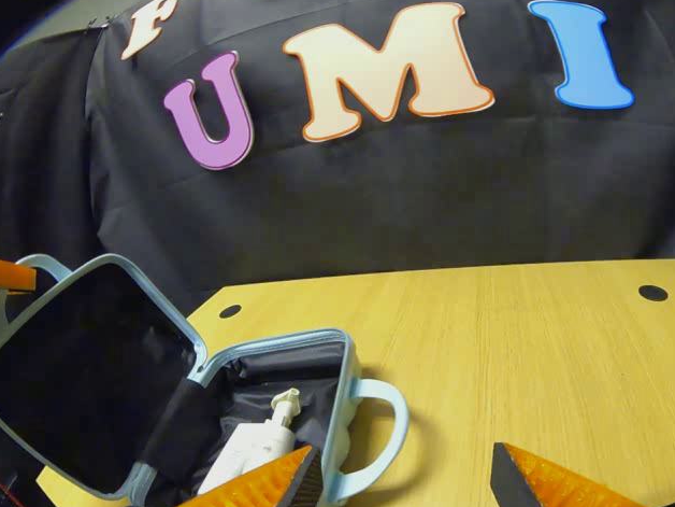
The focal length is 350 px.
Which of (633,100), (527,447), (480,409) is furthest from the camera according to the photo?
(633,100)

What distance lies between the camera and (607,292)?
1.556 ft

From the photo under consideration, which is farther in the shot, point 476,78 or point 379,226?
point 379,226

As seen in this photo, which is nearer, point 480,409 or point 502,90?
point 480,409

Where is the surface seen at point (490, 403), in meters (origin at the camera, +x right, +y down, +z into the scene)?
(0.180, 0.201, 0.348)

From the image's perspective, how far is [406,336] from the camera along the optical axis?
53.3cm

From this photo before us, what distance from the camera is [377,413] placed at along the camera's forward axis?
0.390 m

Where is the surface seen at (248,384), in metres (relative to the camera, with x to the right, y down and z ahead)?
(-0.150, 0.227, 0.503)

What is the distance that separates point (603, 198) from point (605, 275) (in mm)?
186

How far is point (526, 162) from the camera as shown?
591 millimetres

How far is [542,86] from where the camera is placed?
52.3 cm

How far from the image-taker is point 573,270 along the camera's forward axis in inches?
22.78

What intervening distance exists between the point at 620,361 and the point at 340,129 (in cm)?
68.8

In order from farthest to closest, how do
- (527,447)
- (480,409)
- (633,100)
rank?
1. (633,100)
2. (480,409)
3. (527,447)

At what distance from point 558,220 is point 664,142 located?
1.131 ft

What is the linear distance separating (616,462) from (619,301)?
13.79 inches

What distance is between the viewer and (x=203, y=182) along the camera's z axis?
0.843m

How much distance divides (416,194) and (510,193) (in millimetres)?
191

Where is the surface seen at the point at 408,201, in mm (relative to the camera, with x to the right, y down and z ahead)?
(144, -125, 704)

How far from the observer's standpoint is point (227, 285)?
96.5 cm

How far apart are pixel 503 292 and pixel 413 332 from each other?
0.198m

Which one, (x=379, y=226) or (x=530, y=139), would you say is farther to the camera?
(x=379, y=226)

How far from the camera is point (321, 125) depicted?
2.275 ft
